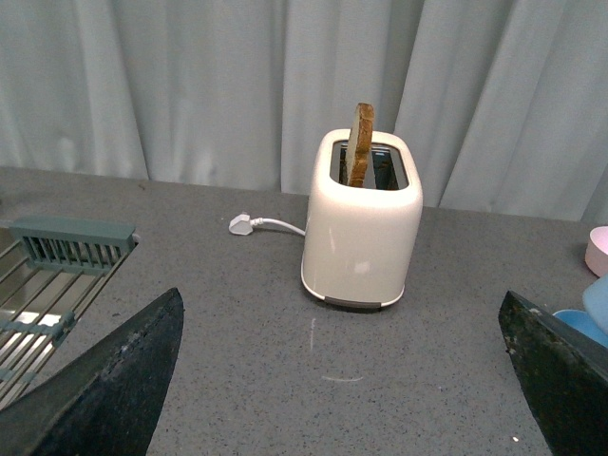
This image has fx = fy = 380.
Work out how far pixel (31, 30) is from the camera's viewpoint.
24.6 inches.
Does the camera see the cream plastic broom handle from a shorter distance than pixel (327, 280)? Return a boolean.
I'd need a view that shows the cream plastic broom handle, and this one doesn't.
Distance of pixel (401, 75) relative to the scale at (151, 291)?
I can't answer that: there isn't a scale in the photo.
